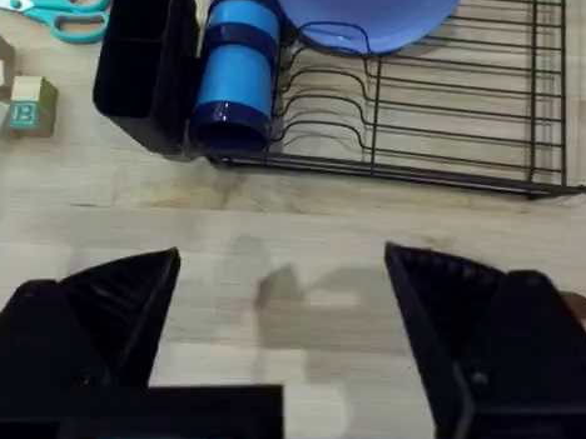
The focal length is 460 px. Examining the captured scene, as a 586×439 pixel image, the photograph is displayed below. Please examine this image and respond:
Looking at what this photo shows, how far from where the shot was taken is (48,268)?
47.1cm

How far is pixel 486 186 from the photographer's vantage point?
1.567 feet

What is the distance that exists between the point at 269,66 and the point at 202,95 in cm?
7.6

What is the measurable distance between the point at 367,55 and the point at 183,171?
0.241 metres

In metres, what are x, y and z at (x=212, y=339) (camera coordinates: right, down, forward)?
(-0.081, 0.120, 0.456)

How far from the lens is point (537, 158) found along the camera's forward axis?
492 millimetres

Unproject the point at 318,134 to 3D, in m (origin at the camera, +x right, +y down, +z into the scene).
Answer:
(0.027, -0.092, 0.497)

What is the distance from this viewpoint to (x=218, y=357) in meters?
0.453

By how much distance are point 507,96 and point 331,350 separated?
0.333 metres

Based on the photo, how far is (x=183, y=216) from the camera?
0.481m

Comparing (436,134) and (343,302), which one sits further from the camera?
(436,134)

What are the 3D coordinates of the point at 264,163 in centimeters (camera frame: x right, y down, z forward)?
(-2.9, -5.8, 46.9)

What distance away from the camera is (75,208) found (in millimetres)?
483

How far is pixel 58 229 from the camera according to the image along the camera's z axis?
479 mm

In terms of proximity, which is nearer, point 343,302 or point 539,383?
point 539,383

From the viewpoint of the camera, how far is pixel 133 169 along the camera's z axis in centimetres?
49.2

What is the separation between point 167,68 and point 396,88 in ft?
0.829

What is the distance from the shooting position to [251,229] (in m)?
0.478

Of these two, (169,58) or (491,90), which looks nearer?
(169,58)

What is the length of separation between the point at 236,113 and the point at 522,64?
13.11 inches

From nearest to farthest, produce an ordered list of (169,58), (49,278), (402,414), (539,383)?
(539,383) → (169,58) → (402,414) → (49,278)

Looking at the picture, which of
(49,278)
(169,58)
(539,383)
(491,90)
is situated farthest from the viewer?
(491,90)

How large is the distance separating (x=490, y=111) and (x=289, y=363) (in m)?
0.341
